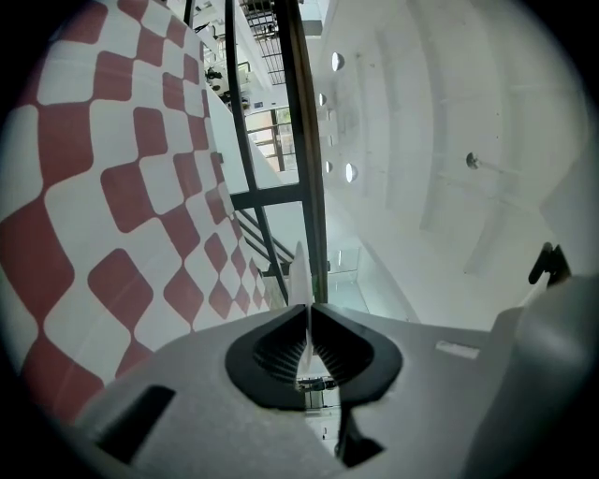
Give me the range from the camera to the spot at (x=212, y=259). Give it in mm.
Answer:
roughly 302 mm
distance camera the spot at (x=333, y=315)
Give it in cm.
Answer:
roughly 8.4 cm
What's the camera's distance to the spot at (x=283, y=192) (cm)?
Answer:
roughly 47.8 cm
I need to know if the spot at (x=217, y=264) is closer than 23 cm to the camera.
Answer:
no
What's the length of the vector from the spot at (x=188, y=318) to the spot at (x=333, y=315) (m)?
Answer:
roughly 0.270 m
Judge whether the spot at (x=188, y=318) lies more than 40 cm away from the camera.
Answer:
no
